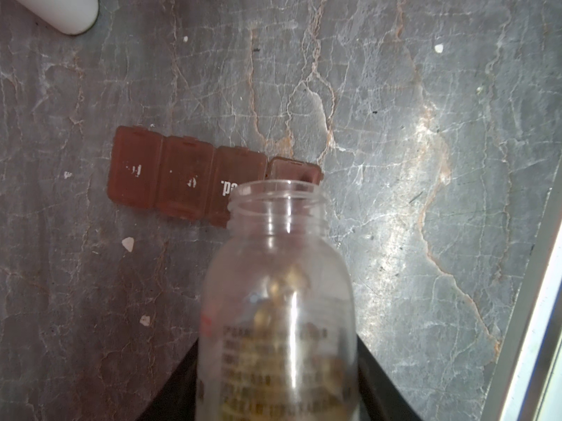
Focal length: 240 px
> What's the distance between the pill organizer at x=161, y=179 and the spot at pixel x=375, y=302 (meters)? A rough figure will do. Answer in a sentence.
A string stretched from the pill organizer at x=161, y=179 to the spot at pixel x=375, y=302 would measure 0.14m.
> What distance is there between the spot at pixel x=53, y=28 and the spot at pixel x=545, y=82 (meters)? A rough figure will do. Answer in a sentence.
Between the spot at pixel x=53, y=28 and the spot at pixel x=545, y=82, the distance is 0.30m.
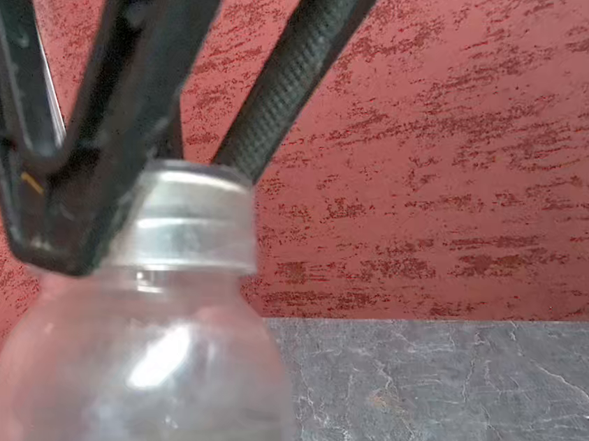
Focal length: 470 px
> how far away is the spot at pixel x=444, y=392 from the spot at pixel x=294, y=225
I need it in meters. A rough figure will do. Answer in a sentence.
A straight line from the spot at pixel x=294, y=225 to the spot at pixel x=444, y=392 would be 0.27m long.
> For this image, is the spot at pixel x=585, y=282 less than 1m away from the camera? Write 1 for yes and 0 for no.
1
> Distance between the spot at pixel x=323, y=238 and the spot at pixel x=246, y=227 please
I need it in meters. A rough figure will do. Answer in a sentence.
The 3D distance between the spot at pixel x=323, y=238 and the spot at pixel x=246, y=227 comes to 0.57m.
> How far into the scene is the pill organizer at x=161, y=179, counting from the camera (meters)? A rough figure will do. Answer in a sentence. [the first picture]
The z-distance from the camera to the pill organizer at x=161, y=179 is 0.13m.
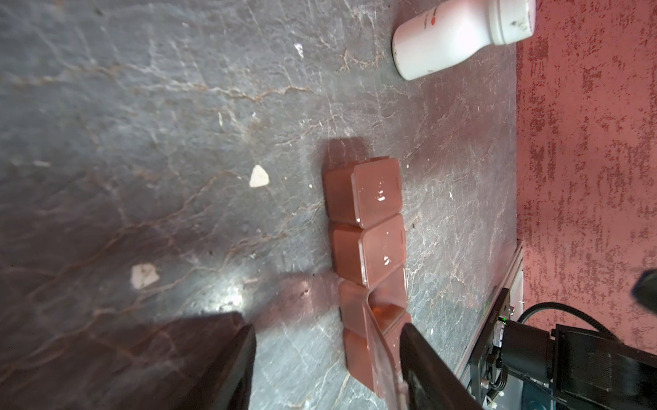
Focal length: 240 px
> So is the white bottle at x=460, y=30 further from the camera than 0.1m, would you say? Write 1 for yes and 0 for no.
1
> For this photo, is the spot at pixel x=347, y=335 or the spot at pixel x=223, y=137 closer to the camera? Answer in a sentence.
Measured from the camera, the closer of the spot at pixel x=347, y=335 and the spot at pixel x=223, y=137 is the spot at pixel x=223, y=137.
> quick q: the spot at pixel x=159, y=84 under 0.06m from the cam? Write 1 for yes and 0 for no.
0
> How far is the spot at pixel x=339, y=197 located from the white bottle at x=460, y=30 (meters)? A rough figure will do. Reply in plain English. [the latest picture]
Straight-line distance, the spot at pixel x=339, y=197 to the white bottle at x=460, y=30: 0.12m.
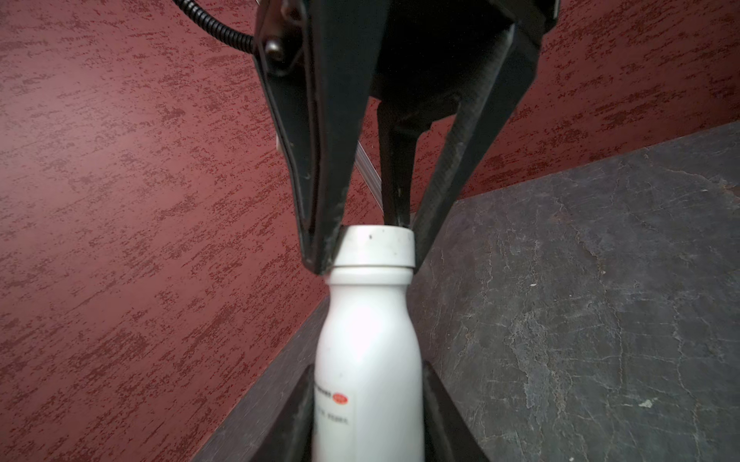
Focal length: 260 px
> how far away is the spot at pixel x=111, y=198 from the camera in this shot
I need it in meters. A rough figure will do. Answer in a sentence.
The distance from the camera to the spot at pixel x=111, y=198 is 0.42m.
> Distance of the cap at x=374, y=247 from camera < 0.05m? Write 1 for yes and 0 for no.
0
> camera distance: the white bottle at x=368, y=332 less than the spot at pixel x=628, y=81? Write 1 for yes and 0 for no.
1
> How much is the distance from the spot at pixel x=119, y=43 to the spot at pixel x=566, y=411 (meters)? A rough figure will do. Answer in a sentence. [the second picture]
The segment joining the spot at pixel x=119, y=43 and the spot at pixel x=566, y=411 has a length of 0.45m.
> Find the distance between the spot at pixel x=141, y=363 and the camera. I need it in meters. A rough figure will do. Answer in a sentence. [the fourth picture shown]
The spot at pixel x=141, y=363 has a depth from the camera of 0.41m.
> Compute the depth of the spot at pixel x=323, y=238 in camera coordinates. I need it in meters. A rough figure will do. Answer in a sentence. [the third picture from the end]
The camera sees the spot at pixel x=323, y=238 at a depth of 0.64m.
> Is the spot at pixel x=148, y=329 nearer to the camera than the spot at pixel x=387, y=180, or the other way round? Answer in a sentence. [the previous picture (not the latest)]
When the spot at pixel x=387, y=180 and the spot at pixel x=148, y=329 are compared by distance to the camera, the closer is the spot at pixel x=148, y=329.
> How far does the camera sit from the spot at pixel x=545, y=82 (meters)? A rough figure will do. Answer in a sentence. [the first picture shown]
The picture puts the spot at pixel x=545, y=82 at a depth of 0.13m.
